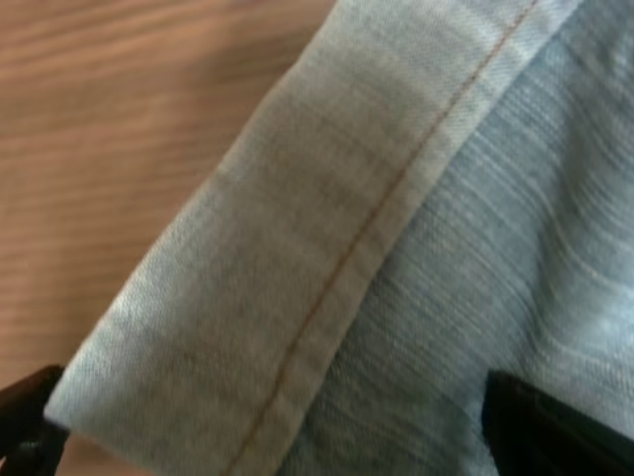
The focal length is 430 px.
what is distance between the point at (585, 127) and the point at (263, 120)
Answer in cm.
6.5
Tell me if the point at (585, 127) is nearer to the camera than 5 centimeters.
no
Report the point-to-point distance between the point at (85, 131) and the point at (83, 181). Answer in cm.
1.2
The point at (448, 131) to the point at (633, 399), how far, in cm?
7.0
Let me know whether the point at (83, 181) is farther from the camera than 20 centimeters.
no
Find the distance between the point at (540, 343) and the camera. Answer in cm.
9.6
